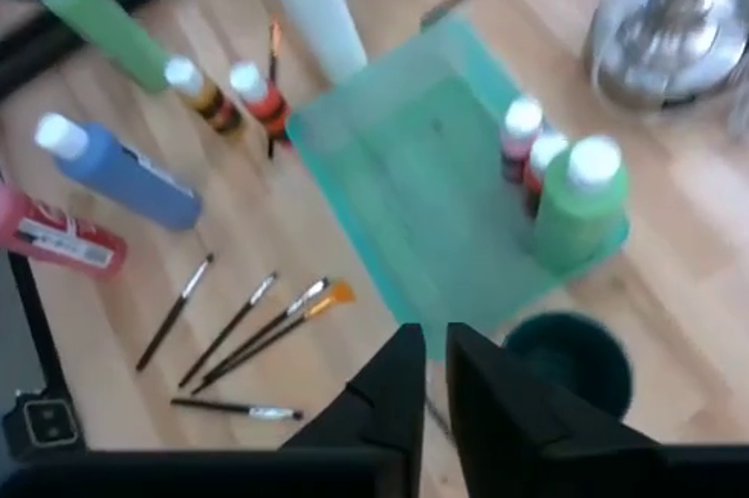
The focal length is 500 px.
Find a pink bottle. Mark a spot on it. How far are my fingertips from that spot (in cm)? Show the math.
Where the fingertips would meet: at (443, 348), depth ~ 10.9 cm
Pink bottle: at (6, 220), depth ~ 39.0 cm
Ahead = object depth - fingertip depth = 39.0 - 10.9 = 28.1 cm
Right of the fingertips ~ -32.1 cm
Down from the fingertips ~ -5.3 cm
Straight-line distance = sqrt(ahead**2 + right**2 + down**2) = sqrt(28.1**2 + (-32.1)**2 + (-5.3)**2) = 43.0 cm
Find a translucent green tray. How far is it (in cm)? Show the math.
Pixel: (393, 136)
Edge pixels: (375, 63), (530, 300)
Span in pixels = sqrt((530 - 375)**2 + (300 - 63)**2) = 283 px
Actual span ~ 25.2 cm
Distance = focal length * actual span / span in pixels = 500 * 25.2 / 283 = 44.5 cm
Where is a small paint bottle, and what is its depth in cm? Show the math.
Pixel: (196, 89)
Edge pixels: (168, 60), (240, 133)
Span in pixels = sqrt((240 - 168)**2 + (133 - 60)**2) = 103 px
Actual span ~ 9.9 cm
Distance = focal length * actual span / span in pixels = 500 * 9.9 / 103 = 48.1 cm
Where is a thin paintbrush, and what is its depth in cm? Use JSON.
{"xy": [265, 287], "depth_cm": 47.0}
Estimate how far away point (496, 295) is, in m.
0.429
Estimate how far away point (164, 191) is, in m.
0.451
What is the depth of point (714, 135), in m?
0.427
